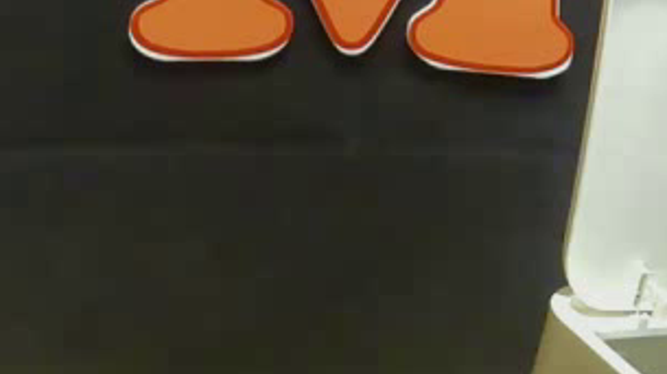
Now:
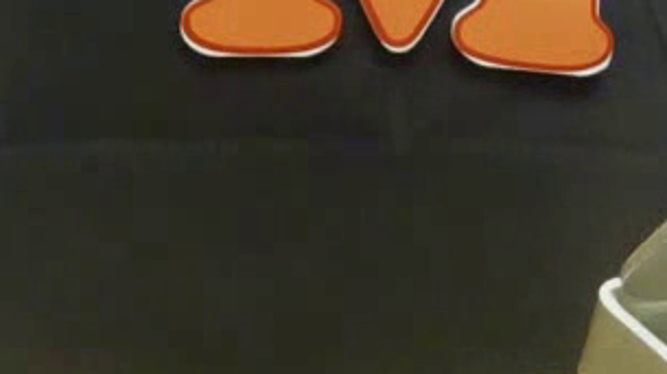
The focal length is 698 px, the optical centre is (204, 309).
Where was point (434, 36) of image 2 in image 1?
[388, 37]
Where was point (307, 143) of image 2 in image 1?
[258, 147]
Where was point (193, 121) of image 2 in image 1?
[142, 126]
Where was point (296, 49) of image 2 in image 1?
[246, 52]
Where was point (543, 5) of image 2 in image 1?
[501, 6]
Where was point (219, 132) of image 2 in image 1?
[169, 137]
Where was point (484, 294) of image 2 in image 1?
[442, 298]
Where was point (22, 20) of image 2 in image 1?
out of view
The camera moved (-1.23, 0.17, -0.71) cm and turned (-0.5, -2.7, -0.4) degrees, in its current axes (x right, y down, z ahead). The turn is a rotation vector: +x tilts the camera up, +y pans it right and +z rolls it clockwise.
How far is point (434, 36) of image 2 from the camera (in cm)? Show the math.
In image 1: (388, 37)
Lens distortion: too large to triangulate
Estimated depth ≈ 46.4 cm
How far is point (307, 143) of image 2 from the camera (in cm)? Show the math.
In image 1: (258, 147)
Lens distortion: too large to triangulate
Estimated depth ≈ 49.9 cm
